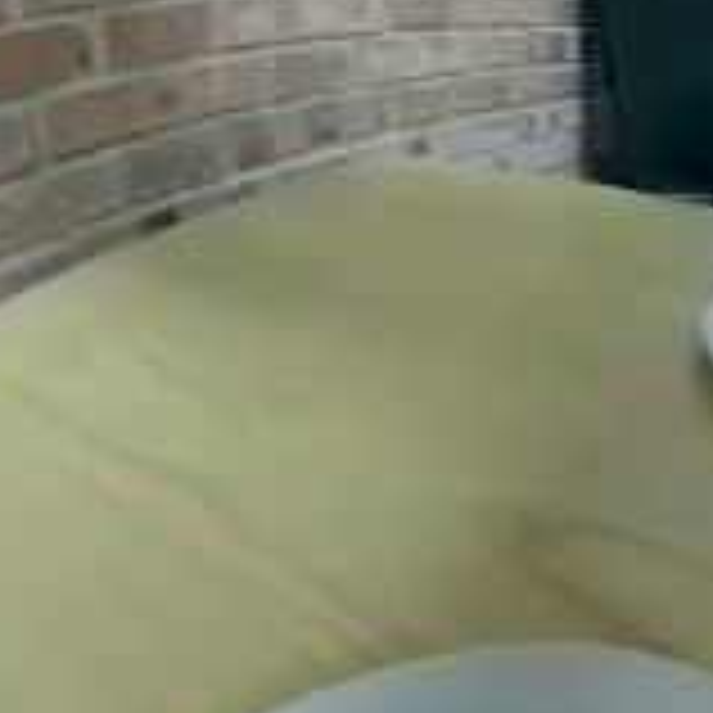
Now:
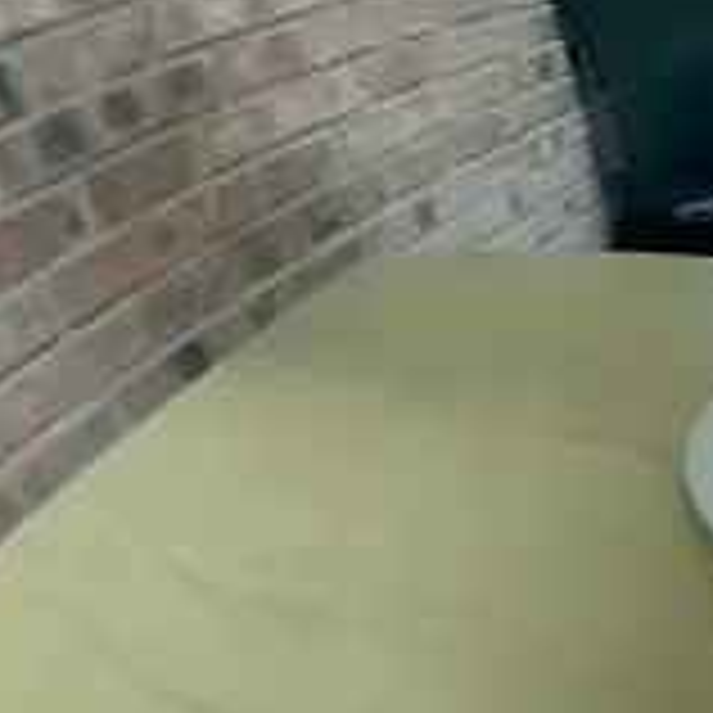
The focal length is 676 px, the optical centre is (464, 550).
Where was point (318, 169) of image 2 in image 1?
[329, 76]
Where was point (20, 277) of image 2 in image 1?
[16, 94]
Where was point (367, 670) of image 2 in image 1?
[364, 446]
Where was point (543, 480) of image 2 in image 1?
[552, 329]
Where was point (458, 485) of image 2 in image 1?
[464, 321]
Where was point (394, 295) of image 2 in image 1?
[398, 186]
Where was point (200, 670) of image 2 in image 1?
[169, 436]
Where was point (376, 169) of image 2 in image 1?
[383, 94]
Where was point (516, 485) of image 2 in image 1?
[524, 329]
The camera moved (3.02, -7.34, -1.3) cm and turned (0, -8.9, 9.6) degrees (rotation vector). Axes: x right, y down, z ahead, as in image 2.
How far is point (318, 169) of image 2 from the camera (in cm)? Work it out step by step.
In image 1: (329, 76)
Lens distortion: too large to triangulate
Estimated depth: about 68.5 cm
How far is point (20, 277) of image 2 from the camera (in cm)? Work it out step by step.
In image 1: (16, 94)
Lens distortion: too large to triangulate
Estimated depth: about 48.5 cm
